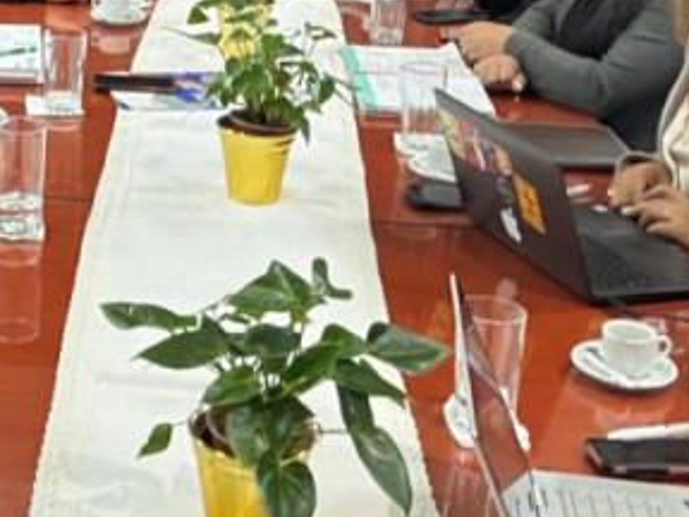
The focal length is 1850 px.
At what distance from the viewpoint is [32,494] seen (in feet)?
5.46

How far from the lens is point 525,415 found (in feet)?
6.24

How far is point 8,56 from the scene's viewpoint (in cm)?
326

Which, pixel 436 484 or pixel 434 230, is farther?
pixel 434 230

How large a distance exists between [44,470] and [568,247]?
78 centimetres

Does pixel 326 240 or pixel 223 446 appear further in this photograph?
pixel 326 240

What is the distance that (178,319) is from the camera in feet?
4.91

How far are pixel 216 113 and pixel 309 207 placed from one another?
1.58ft

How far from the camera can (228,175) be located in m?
2.55

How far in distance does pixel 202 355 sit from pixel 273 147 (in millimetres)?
1040

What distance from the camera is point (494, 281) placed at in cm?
230

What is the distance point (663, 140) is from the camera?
2.92m

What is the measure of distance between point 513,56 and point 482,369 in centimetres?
183

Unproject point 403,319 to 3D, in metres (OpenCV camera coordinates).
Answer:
(0.07, 0.07, 2.16)

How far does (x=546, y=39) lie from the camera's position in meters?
3.62

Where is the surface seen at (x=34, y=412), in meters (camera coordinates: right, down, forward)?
(-0.30, 0.15, 1.84)

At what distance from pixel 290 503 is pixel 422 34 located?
238 centimetres

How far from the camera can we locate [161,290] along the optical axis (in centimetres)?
220

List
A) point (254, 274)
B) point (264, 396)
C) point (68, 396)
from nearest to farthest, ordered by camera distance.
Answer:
point (264, 396) < point (68, 396) < point (254, 274)

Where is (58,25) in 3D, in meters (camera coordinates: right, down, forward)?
(-0.55, -0.45, 3.59)

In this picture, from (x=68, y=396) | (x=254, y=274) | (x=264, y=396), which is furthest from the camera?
(x=254, y=274)

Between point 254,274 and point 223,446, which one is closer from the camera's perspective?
point 223,446

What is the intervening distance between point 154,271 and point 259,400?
80 cm
